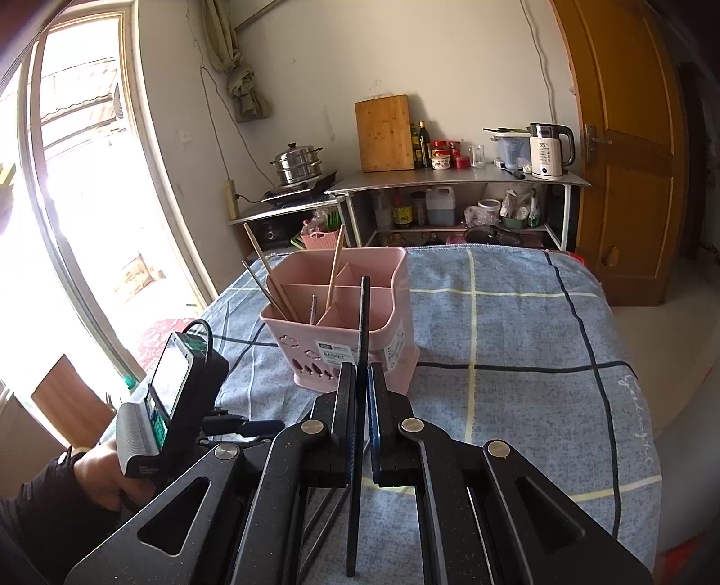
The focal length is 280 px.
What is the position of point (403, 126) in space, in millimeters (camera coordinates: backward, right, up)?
(-1260, 245, 947)

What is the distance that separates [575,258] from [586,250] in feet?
3.199

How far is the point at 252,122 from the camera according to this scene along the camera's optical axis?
146.9 cm

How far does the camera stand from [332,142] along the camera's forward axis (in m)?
1.488

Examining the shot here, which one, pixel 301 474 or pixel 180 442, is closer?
pixel 301 474

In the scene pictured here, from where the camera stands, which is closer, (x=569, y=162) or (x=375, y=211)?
(x=569, y=162)

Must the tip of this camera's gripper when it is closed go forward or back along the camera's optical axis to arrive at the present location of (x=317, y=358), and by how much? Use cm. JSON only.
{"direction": "forward", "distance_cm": 16.1}

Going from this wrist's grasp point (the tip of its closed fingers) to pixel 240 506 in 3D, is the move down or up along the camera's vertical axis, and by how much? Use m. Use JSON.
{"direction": "down", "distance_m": 0.020}

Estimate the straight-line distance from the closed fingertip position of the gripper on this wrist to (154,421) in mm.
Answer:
159

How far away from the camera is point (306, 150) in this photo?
1.292 metres

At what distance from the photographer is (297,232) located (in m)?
1.530

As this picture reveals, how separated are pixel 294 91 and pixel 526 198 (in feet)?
4.947

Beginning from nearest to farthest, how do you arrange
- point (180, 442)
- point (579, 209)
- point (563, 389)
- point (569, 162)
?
point (180, 442)
point (563, 389)
point (569, 162)
point (579, 209)

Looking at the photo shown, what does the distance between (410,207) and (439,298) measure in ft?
3.879

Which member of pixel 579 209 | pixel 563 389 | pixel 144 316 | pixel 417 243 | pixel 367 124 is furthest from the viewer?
pixel 144 316

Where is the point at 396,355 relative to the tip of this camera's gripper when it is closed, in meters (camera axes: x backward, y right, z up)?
(-0.135, 0.036, -0.015)

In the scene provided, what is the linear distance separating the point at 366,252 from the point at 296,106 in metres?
1.649

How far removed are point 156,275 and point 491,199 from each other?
4.054 meters

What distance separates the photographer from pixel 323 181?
1381 millimetres

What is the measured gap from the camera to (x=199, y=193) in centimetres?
123.1

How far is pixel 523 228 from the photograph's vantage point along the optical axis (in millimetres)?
1248

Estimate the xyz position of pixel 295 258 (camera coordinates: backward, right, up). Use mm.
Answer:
(-332, -77, 53)

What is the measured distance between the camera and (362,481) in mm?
219

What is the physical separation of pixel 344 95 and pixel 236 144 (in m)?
0.722

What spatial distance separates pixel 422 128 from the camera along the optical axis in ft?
4.104

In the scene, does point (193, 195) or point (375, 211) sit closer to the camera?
point (193, 195)

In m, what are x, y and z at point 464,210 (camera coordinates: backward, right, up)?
(-1.383, 0.583, 0.503)
